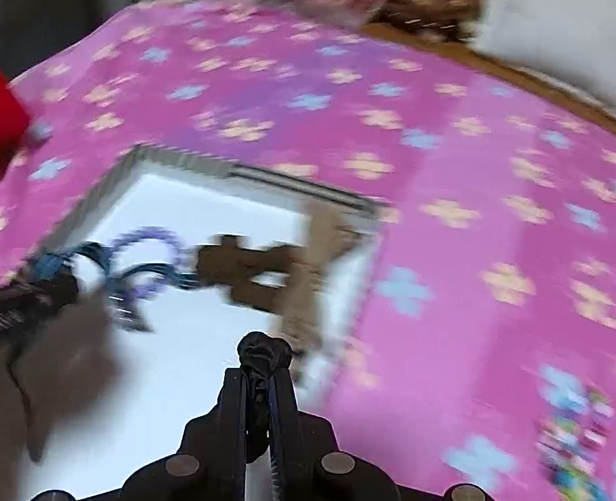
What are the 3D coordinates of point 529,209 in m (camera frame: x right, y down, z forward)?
(0.224, -0.043, 0.379)

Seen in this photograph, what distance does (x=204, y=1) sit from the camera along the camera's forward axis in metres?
0.707

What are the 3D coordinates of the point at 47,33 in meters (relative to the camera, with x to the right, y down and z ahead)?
(-0.854, -0.771, 1.091)

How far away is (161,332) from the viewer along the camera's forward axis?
26.6 centimetres

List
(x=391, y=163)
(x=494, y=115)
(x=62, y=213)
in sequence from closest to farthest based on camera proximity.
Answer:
(x=62, y=213)
(x=391, y=163)
(x=494, y=115)

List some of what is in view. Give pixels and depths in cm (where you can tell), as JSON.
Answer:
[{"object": "white cushion", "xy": [576, 31]}, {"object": "black scrunchie", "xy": [262, 354], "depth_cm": 12.4}]

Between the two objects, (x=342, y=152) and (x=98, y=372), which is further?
(x=342, y=152)

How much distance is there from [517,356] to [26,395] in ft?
1.138

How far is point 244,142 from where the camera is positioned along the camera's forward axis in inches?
16.30

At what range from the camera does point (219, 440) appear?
0.083 metres

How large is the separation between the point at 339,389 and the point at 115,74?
1.693 ft

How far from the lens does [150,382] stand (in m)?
0.242

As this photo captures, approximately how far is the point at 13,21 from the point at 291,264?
4.413 feet

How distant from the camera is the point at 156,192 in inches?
13.90

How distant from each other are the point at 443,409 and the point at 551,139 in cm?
41.3

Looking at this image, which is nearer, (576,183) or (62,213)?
(62,213)

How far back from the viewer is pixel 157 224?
0.329m

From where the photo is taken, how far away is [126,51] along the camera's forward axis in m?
0.548
